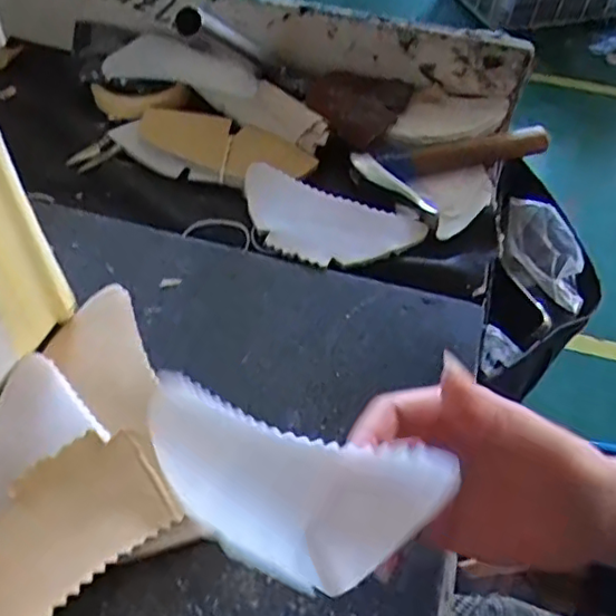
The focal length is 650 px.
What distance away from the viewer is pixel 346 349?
0.423m

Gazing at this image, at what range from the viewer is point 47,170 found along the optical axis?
0.569 metres

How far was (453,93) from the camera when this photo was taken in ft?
1.965

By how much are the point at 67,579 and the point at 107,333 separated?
156 mm

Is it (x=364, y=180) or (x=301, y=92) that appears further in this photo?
(x=301, y=92)

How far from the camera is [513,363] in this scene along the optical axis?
50.9cm

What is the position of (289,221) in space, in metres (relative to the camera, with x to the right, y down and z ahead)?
(-0.014, -0.065, 0.486)

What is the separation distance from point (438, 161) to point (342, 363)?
22.8cm

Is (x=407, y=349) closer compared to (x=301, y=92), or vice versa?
(x=407, y=349)

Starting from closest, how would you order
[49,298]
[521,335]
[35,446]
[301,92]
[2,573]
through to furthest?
[2,573] < [35,446] < [49,298] < [521,335] < [301,92]

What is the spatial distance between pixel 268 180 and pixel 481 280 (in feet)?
0.596

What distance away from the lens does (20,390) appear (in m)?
0.377

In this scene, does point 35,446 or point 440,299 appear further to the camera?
point 440,299

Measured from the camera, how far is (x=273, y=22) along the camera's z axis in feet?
1.957

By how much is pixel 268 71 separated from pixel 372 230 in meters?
0.217

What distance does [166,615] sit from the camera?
1.031 feet

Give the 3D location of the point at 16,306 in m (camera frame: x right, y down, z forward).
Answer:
(-0.164, -0.001, 0.365)

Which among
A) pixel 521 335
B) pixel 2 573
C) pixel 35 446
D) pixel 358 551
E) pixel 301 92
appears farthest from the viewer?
pixel 301 92

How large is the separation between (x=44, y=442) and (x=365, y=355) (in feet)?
0.650

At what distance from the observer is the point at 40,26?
679 millimetres

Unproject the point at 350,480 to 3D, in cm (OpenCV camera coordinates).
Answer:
(1.6, 6.4, 24.3)

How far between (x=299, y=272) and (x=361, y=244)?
0.171 ft

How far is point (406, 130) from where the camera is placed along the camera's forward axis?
55.9 cm
